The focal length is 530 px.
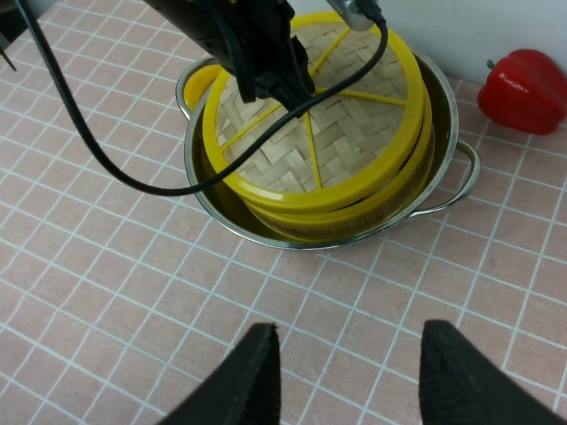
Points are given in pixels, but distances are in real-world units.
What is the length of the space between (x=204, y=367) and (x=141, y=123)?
1.103 ft

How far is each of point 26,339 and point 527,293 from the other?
1.653 ft

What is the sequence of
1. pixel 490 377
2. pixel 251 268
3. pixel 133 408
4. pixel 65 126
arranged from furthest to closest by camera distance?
pixel 65 126, pixel 251 268, pixel 133 408, pixel 490 377

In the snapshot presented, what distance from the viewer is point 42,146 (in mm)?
723

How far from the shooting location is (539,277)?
48.4 centimetres

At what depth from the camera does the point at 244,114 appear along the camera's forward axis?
531 millimetres

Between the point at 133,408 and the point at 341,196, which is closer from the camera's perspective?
the point at 341,196

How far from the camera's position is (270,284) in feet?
1.794

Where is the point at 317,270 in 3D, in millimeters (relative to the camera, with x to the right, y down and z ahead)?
(34, 59, 542)

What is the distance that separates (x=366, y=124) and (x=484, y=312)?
0.670ft

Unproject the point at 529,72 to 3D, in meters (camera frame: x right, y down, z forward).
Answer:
(0.245, -0.140, 0.520)

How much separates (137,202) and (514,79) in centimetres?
43.3

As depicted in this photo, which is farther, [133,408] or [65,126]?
[65,126]

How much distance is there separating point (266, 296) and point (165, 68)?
374 mm

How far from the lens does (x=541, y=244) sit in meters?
0.500

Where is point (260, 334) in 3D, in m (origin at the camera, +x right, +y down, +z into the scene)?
(-0.005, 0.025, 0.108)

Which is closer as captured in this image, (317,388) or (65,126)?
(317,388)

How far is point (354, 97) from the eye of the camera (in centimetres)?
49.5

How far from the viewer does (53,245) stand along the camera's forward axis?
25.03 inches

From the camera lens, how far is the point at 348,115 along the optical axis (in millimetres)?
490

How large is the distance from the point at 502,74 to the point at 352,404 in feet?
1.157

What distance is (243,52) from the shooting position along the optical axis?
377 millimetres

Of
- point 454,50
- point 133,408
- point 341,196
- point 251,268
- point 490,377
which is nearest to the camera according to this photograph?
point 490,377
